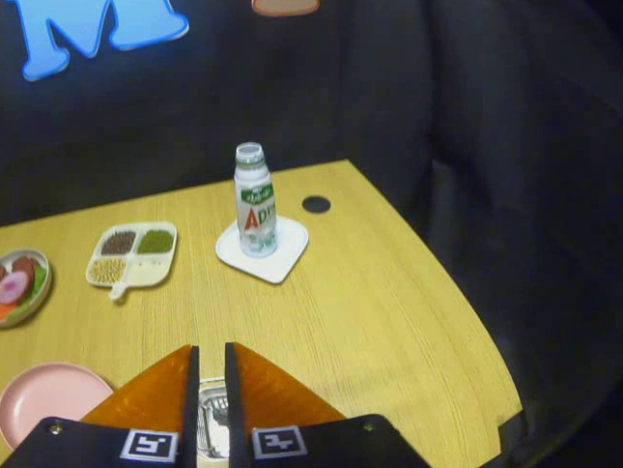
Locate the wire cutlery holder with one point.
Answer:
(213, 417)

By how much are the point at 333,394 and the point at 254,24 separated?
674 mm

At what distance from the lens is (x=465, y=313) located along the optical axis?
423mm

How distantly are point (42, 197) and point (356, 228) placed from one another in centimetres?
69.1

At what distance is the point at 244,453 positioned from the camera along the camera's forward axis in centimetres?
6.4

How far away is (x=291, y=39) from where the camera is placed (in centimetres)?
50.4

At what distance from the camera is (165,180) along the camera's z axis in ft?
2.044

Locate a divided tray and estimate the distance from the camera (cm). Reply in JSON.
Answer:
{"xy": [131, 254], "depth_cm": 47.9}

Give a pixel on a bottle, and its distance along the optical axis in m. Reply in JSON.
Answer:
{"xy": [255, 200], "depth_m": 0.418}

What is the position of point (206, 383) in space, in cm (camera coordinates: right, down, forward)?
(-11.0, 20.5, 32.1)

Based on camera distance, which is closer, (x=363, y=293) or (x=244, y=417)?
(x=244, y=417)

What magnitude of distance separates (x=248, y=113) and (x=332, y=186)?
0.803 feet

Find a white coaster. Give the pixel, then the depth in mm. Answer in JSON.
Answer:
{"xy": [284, 260], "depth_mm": 487}

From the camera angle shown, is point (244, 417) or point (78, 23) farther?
point (78, 23)

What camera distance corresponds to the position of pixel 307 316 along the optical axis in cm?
41.3

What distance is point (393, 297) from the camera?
445 mm

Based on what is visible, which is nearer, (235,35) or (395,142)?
(235,35)

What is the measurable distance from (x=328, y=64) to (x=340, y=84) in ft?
0.185

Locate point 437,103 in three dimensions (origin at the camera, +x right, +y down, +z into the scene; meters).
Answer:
(0.306, -0.316, 0.621)

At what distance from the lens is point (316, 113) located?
63.5cm

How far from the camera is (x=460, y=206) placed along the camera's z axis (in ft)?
2.262
